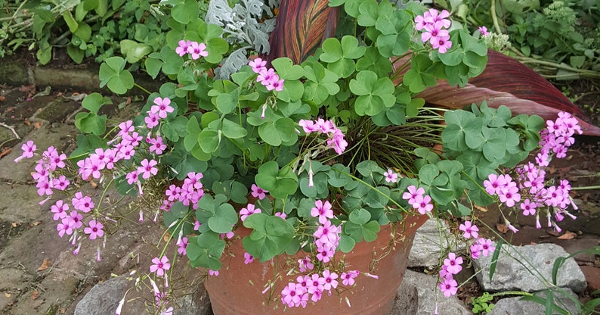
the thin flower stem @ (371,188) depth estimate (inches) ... 32.9
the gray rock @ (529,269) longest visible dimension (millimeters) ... 126
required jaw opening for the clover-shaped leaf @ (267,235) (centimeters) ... 4.3
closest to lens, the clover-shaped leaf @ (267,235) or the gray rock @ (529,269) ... clover-shaped leaf
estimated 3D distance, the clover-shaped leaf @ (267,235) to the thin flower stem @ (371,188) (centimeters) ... 10.5
